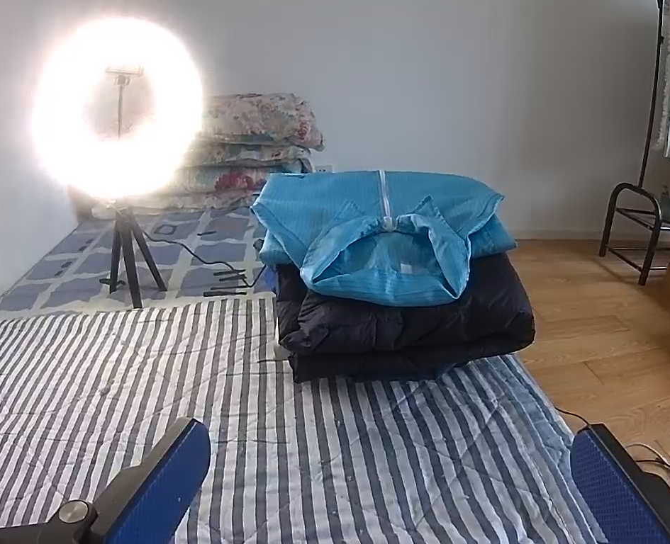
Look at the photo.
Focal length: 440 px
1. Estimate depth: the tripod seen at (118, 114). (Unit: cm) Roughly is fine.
66
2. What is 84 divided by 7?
84 divided by 7 is 12.
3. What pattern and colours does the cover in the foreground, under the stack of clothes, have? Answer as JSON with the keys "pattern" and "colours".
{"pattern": "striped", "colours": ["white", "dark blue-grey"]}
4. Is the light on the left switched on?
Yes, it is on.
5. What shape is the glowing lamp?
The lamp is shaped like a round ring.
